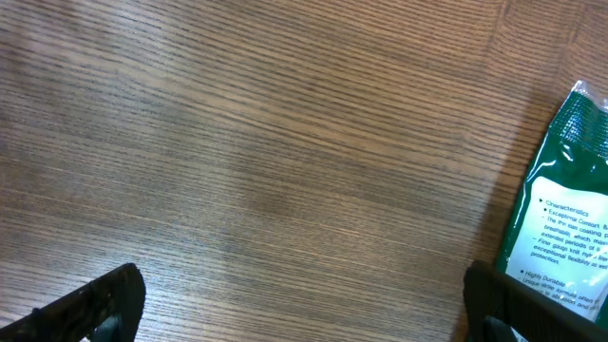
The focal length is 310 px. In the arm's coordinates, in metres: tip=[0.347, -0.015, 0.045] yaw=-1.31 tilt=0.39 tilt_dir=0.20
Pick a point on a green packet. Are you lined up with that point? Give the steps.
Green packet: pixel (554, 251)
Going straight down, the gripper lands at: (299, 232)
Error right in the picture ≈ 0.131 m
Error up in the picture ≈ -0.010 m
Picture right, in the arm's axes = (cos(yaw), sin(yaw)) = (cos(-1.31), sin(-1.31)) = (0.258, -0.966)
Picture up, in the arm's axes = (-sin(yaw), cos(yaw)) = (0.966, 0.258)
Move = error right × picture right + error up × picture up = 0.131 × (0.258, -0.966) + (-0.010) × (0.966, 0.258) = (0.024, -0.129) m
New position = tip + move = (0.347, -0.015) + (0.024, -0.129) = (0.371, -0.144) m
Distance to move = √(0.024² + (-0.129)²) = 0.131 m
Lined up (within 0.02 m)? 0.131 ≥ 0.02, so no
